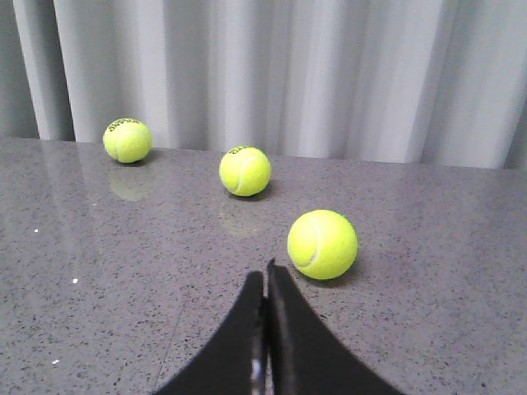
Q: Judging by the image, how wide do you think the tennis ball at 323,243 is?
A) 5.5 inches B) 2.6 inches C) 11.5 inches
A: B) 2.6 inches
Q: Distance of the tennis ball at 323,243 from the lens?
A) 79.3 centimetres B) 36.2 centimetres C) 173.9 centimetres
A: B) 36.2 centimetres
